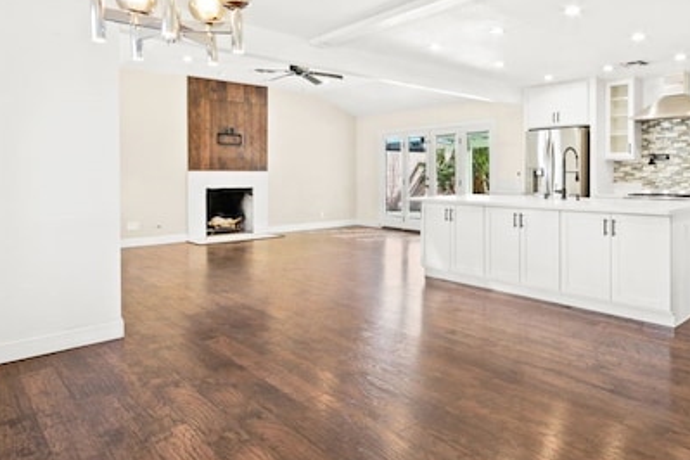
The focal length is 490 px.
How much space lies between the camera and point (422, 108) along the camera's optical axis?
9.85 metres

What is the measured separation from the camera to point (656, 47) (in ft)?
14.9

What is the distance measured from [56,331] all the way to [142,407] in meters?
1.32

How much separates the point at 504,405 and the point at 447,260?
288 cm

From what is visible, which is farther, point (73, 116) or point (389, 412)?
point (73, 116)

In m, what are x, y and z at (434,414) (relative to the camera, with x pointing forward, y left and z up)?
(2.50, -0.47, -0.91)

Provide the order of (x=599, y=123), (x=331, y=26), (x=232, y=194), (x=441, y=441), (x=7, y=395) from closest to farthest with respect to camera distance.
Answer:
(x=441, y=441), (x=7, y=395), (x=331, y=26), (x=599, y=123), (x=232, y=194)

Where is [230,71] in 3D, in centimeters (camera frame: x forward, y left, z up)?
(822, 183, 265)

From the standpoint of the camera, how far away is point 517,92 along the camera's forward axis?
722 centimetres

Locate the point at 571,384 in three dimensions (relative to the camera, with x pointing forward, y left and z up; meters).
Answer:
(2.71, -1.30, -0.88)

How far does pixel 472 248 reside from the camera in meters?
5.02

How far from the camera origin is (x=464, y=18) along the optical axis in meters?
4.01

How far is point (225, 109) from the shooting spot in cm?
931

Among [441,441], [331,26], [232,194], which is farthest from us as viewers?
[232,194]

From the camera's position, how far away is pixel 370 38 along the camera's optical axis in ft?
15.9

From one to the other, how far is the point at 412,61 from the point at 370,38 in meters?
1.09

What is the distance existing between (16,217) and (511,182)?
22.7ft

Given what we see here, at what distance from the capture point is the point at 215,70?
323 inches

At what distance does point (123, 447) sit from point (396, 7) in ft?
11.0

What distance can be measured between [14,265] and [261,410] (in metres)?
2.06

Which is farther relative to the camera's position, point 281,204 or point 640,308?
point 281,204

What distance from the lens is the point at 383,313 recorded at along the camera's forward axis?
4264 millimetres

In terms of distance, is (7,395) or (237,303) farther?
(237,303)
